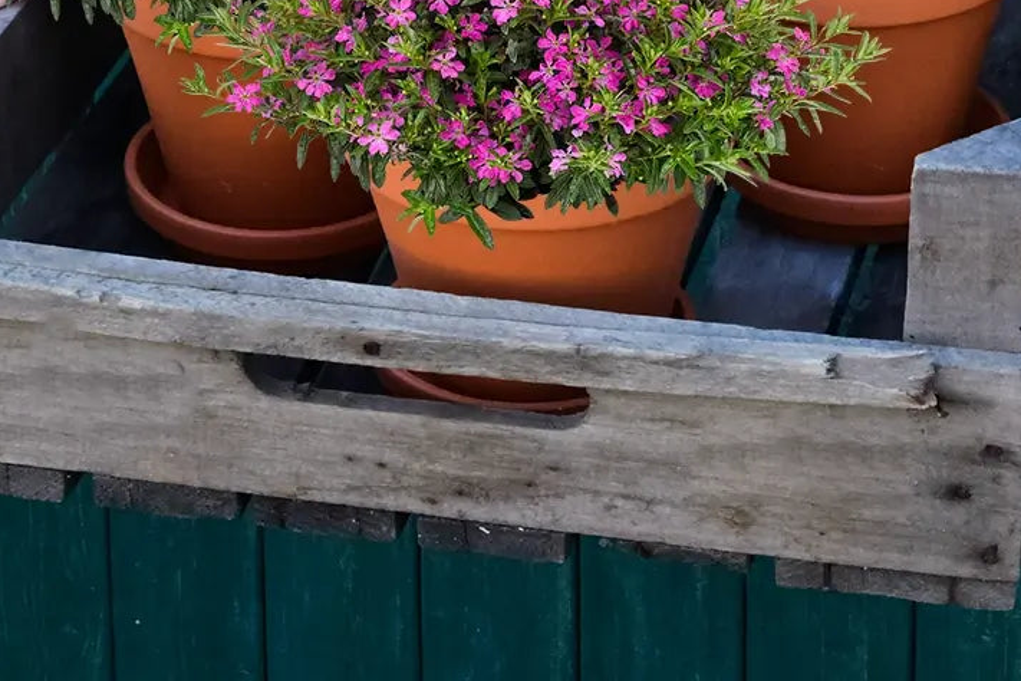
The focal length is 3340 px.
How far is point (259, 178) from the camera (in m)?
1.339
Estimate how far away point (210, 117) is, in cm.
132.9
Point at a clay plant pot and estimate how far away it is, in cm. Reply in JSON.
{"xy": [895, 85], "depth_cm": 133.3}
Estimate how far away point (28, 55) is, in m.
1.337
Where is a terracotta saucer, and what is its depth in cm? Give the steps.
Location: (501, 387)
Edges: (391, 392), (697, 313)
Span in pixels = sqrt((697 - 391)^2 + (392 - 313)^2) = 316 px
True span: about 11.9 cm
Depth = focal length * true span / span in pixels = 3340 * 11.9 / 316 = 125.8 cm
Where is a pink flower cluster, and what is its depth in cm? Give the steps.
Location: (539, 33)
Edges: (234, 25), (847, 56)
Span in pixels = sqrt((847 - 234)^2 + (56 - 25)^2) = 614 px
True span: about 22.3 cm
Depth = focal length * true span / span in pixels = 3340 * 22.3 / 614 = 121.3 cm
